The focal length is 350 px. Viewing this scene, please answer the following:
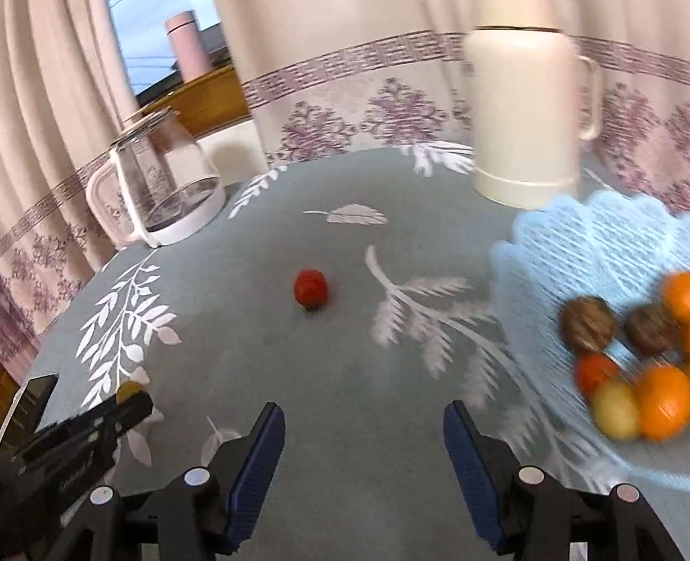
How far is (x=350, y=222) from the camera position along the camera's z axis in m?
0.35

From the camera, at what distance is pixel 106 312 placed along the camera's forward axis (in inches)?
14.40

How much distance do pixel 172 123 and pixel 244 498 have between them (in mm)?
506

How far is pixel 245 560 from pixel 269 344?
0.510 feet

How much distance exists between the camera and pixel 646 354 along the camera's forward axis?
141 millimetres

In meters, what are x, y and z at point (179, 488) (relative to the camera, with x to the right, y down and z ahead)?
(-0.040, 0.047, 0.064)

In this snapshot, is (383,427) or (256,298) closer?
(383,427)

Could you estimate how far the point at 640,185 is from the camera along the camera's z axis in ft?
1.63

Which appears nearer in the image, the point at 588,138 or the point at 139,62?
the point at 588,138

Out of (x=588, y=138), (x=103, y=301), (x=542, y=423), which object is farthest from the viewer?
(x=103, y=301)

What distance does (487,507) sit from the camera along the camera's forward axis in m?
0.06

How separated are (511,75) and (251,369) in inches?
12.87

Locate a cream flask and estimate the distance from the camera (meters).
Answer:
[527,99], 0.250 meters

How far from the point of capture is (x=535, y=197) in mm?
299

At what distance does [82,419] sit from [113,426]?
5.0 cm

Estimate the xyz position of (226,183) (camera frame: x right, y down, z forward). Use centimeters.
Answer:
(-24.8, -20.8, 67.8)

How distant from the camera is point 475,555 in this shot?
0.11m

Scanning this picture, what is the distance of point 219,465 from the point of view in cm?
7.7

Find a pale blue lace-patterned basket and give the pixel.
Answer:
(592, 241)
